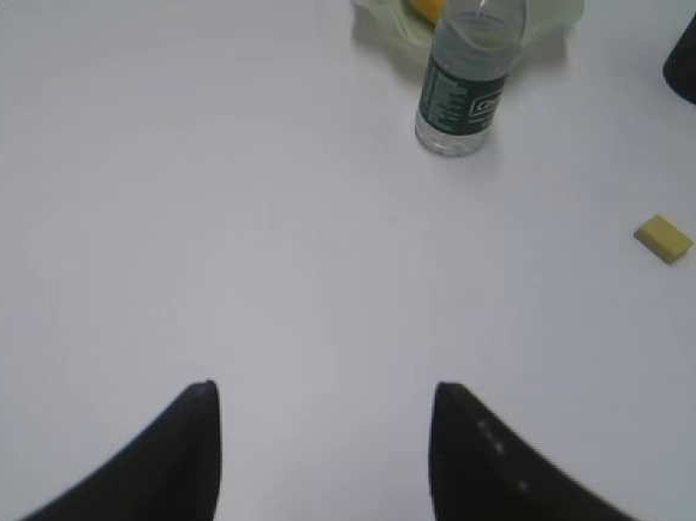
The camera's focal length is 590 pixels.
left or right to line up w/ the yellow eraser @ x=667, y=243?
I'm going with right.

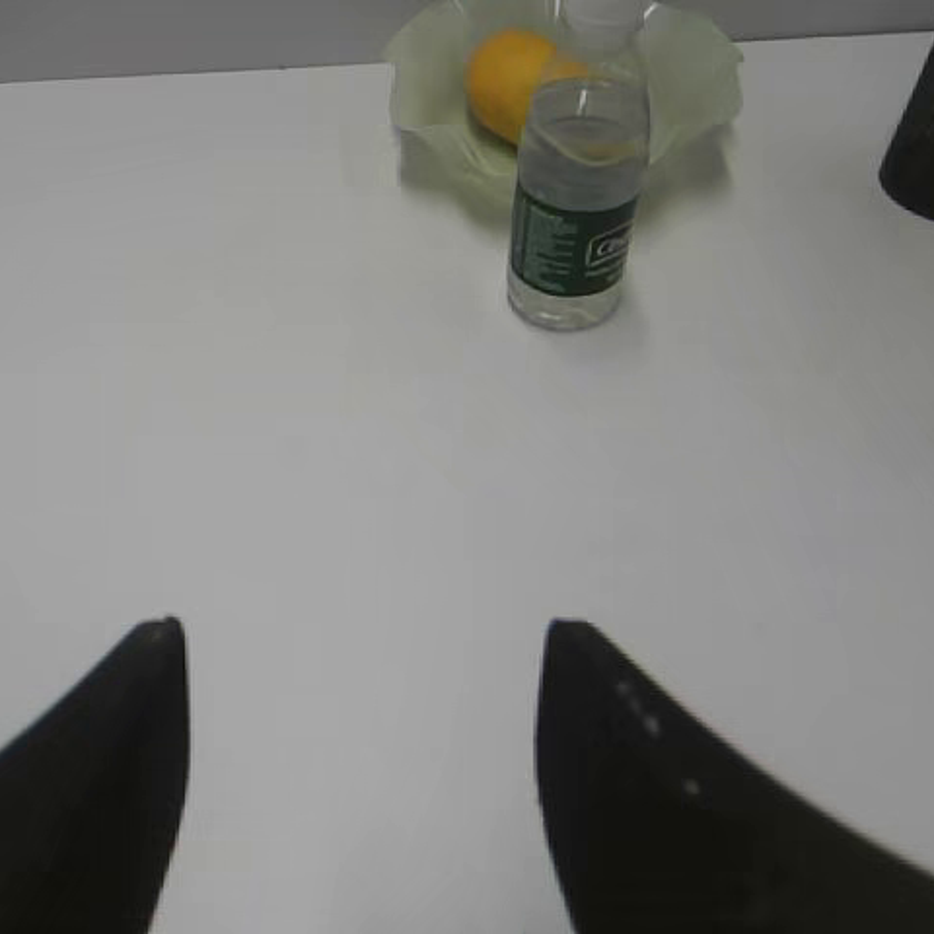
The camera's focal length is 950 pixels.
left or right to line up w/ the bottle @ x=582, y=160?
I'm going with right.

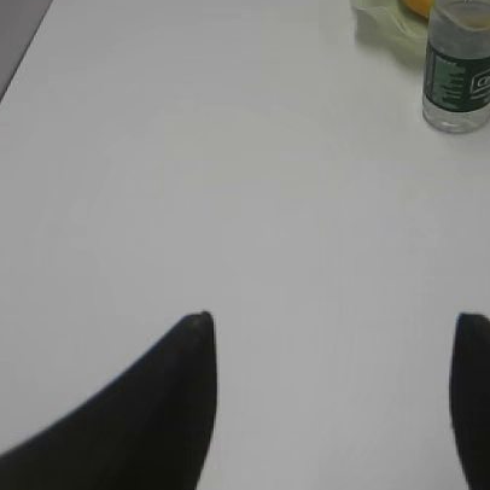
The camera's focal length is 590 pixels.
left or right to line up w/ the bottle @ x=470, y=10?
I'm going with right.

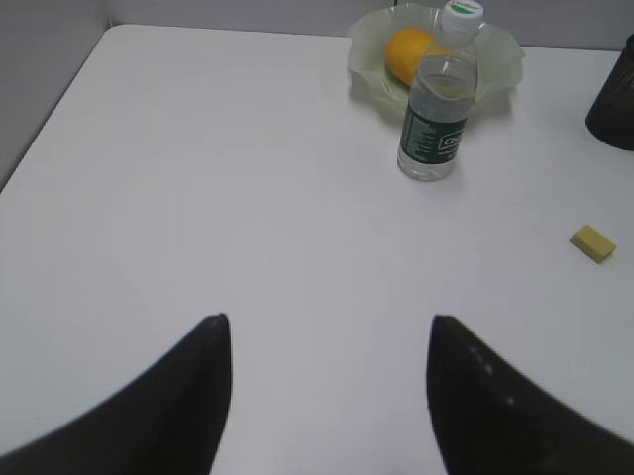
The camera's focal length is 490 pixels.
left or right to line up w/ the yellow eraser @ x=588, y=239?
I'm going with right.

